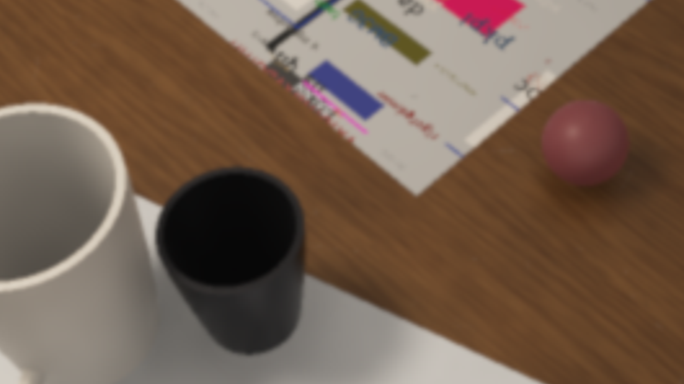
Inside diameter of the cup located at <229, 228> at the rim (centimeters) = 5 cm
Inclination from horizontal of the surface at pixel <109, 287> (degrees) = 87 deg
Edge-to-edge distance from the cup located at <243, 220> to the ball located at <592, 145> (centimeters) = 12 cm
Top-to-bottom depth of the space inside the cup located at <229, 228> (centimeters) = 7 cm
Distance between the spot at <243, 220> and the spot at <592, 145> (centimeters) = 16 cm
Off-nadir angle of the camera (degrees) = 34 deg
